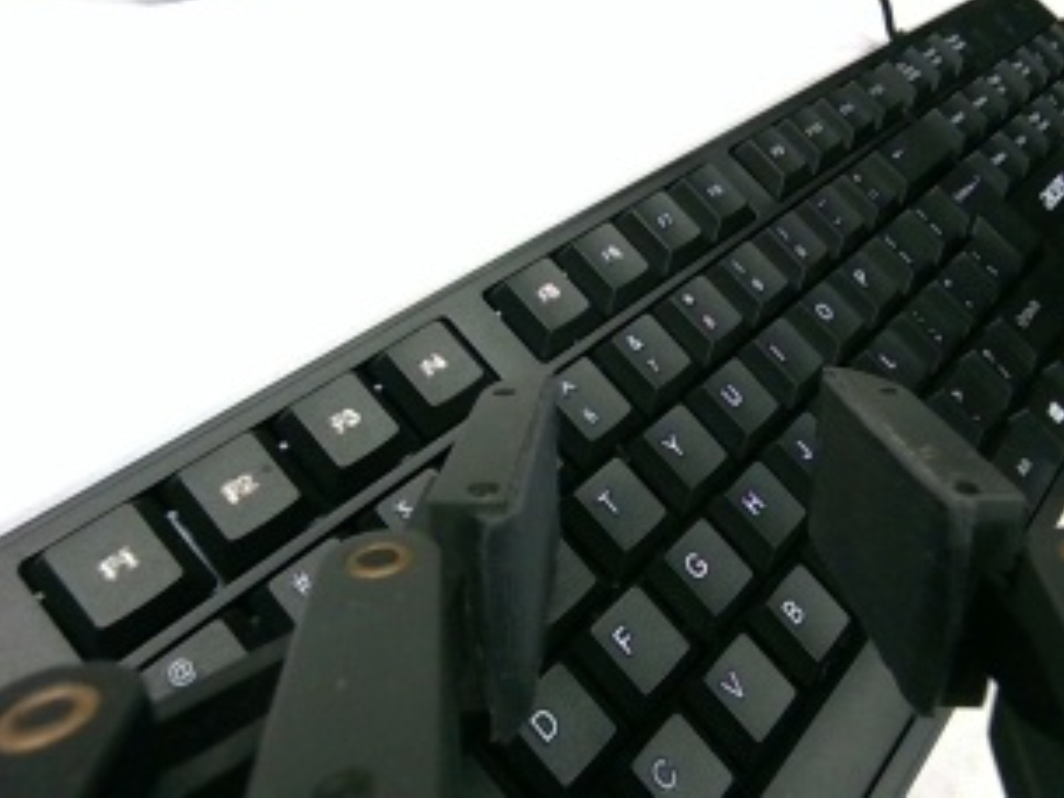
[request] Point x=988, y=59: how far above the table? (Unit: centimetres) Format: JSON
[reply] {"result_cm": 2}
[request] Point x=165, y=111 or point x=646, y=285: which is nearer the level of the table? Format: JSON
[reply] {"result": "point x=165, y=111"}
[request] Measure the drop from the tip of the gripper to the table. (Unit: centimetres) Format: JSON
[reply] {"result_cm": 5}
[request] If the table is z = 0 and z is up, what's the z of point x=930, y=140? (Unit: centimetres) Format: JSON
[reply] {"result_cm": 2}
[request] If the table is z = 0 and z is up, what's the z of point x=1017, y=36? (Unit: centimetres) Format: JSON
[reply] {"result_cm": 2}
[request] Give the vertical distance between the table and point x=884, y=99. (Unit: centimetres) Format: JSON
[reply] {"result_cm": 2}
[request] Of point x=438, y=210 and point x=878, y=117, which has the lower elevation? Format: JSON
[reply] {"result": "point x=438, y=210"}
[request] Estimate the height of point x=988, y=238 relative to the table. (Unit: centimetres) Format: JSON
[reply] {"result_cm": 2}
